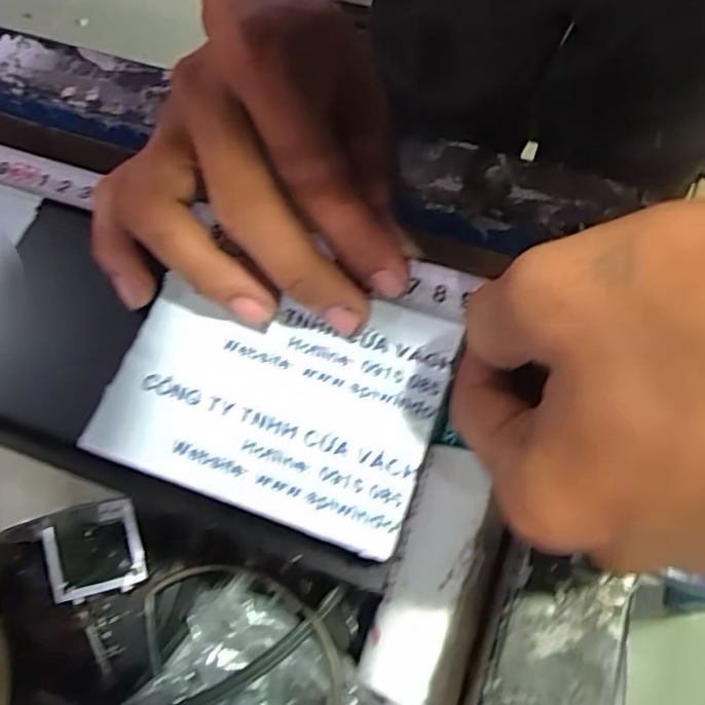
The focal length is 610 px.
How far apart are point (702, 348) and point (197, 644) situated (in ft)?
0.90

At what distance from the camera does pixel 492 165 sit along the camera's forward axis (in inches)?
12.19

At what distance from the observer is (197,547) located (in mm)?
325

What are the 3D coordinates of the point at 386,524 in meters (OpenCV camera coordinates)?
(0.011, 0.054, 0.194)

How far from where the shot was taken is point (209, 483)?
0.665ft

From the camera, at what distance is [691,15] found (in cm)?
38.3

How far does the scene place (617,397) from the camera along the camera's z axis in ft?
0.41

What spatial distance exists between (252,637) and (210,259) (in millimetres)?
193

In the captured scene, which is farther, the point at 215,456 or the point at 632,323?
the point at 215,456

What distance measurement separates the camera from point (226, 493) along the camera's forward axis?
20.1cm

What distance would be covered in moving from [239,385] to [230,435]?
0.059 feet

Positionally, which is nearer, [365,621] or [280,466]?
[280,466]

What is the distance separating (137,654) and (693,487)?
0.30m

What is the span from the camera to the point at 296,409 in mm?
211

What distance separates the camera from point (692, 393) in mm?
116

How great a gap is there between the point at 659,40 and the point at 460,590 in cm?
36.7

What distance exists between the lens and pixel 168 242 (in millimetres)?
204

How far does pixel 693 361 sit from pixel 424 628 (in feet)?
0.69

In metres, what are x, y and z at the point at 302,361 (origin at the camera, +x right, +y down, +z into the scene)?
(-0.018, 0.003, 0.218)

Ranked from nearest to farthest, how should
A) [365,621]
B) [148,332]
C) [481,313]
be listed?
1. [481,313]
2. [148,332]
3. [365,621]

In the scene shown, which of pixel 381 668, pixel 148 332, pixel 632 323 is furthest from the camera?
pixel 381 668

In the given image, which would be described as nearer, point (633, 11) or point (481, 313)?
point (481, 313)

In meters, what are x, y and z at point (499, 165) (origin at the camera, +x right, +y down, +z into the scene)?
(0.074, -0.094, 0.310)
